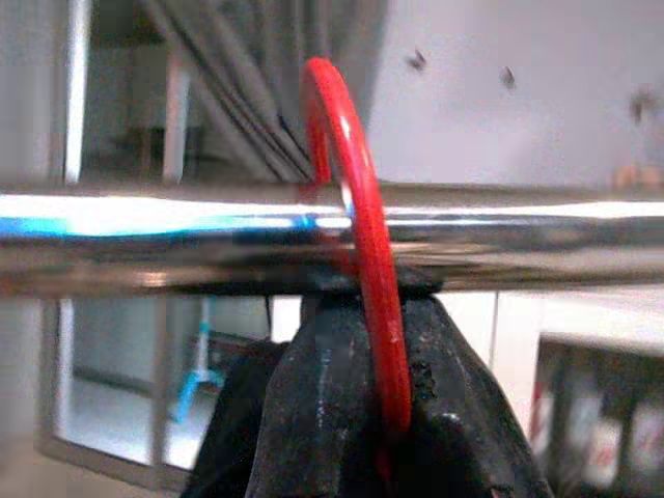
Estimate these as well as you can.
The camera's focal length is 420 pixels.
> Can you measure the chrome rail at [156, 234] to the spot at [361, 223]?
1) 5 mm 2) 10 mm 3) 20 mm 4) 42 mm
4)
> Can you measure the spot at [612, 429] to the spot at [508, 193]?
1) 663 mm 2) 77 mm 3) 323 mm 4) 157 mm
1)
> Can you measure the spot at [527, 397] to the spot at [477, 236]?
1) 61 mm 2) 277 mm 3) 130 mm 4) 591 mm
4)
